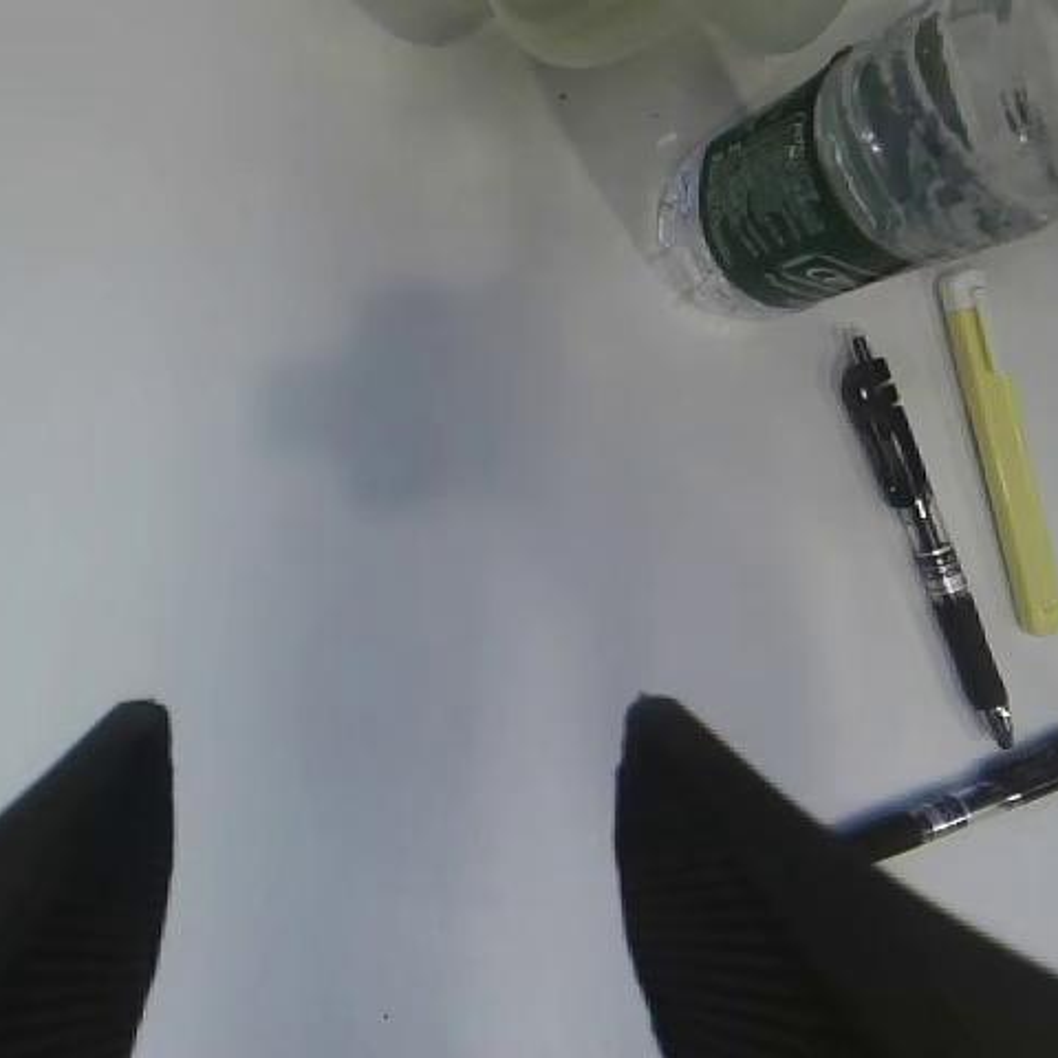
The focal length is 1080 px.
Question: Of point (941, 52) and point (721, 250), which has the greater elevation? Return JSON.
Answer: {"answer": "point (941, 52)"}

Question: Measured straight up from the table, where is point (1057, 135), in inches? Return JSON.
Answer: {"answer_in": 5.0}

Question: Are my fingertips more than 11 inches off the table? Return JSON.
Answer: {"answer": false}

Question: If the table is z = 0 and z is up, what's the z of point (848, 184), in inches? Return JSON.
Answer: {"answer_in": 3.4}

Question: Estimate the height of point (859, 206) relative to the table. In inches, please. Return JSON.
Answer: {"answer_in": 3.4}

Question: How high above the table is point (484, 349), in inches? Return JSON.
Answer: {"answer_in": 0.0}

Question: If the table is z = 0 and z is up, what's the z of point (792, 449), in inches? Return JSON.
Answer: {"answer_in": 0.0}

